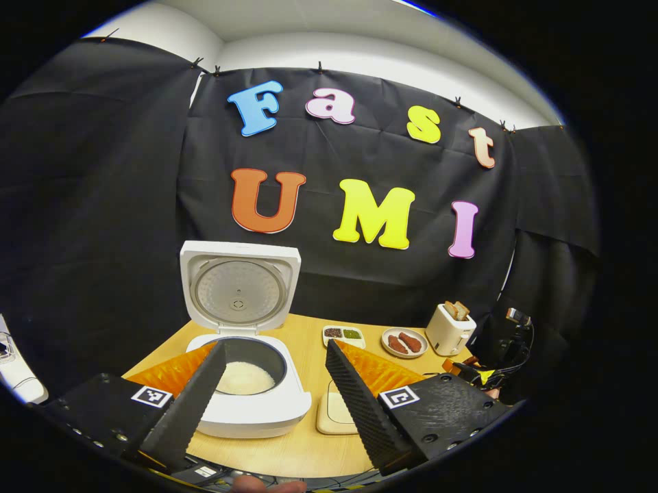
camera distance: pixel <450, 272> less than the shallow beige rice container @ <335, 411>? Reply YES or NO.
NO
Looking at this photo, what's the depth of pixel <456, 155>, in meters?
0.781 m
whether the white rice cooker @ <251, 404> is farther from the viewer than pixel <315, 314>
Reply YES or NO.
NO
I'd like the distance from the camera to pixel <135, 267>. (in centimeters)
57.9 cm
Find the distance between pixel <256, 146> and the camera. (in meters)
0.777 m
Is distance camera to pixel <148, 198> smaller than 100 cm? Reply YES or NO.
YES
